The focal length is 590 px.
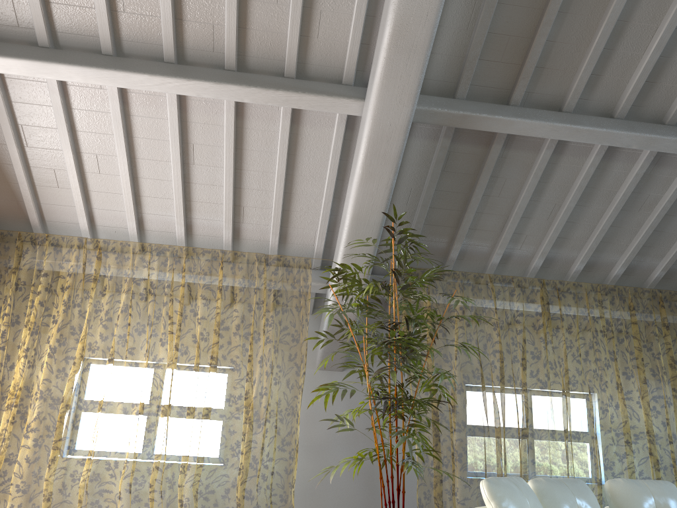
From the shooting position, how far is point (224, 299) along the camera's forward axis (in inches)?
507

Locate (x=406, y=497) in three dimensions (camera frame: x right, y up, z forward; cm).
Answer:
(68, -241, 579)

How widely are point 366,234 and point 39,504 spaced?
10942 millimetres

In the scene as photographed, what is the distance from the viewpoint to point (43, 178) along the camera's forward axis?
4976 mm

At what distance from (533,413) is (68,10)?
9.27 m

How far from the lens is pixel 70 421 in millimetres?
12044

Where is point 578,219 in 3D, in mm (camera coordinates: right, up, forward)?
(2209, 319, 5388)

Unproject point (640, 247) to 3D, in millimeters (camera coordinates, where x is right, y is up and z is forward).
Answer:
(2866, 66, 5567)

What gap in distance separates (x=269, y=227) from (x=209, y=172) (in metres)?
0.78

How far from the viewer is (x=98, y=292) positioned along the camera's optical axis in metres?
13.5

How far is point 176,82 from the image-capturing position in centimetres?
407

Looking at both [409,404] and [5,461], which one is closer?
[409,404]

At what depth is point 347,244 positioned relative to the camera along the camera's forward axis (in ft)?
15.6

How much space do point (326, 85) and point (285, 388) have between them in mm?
8655

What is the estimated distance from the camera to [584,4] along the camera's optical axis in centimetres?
399

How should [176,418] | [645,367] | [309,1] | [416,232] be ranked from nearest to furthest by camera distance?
[309,1]
[416,232]
[645,367]
[176,418]

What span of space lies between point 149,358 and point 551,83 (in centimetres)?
1076

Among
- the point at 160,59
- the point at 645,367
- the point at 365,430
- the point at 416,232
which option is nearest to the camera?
the point at 160,59

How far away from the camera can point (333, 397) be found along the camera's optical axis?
4.08 metres

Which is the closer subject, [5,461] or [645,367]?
[645,367]

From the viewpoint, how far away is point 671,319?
10.3 m

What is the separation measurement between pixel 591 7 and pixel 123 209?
406cm

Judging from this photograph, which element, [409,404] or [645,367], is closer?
[409,404]
